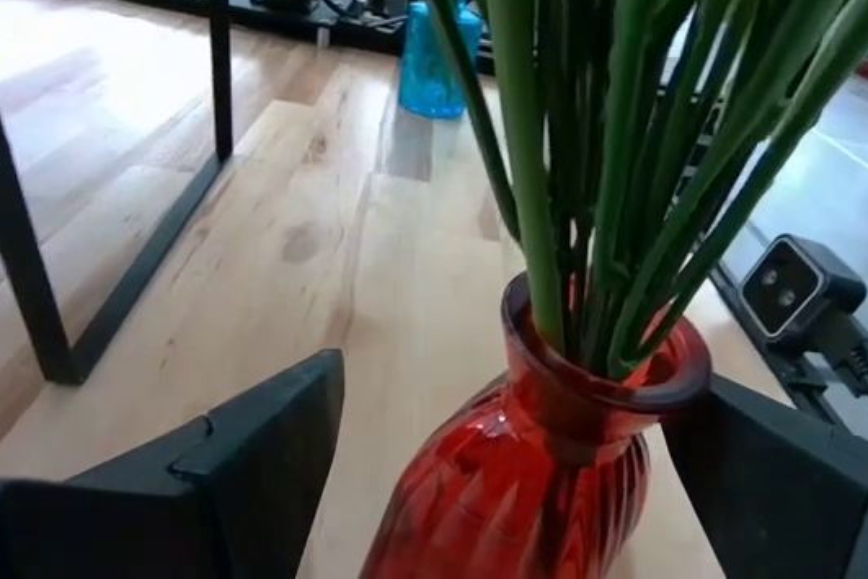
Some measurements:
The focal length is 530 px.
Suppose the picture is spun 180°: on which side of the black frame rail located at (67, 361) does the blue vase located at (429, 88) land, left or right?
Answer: left
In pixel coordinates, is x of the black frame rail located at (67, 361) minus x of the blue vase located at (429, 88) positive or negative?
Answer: negative
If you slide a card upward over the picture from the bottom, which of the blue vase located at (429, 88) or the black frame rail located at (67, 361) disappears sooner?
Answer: the black frame rail
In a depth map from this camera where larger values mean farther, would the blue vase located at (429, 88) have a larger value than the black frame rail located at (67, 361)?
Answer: yes
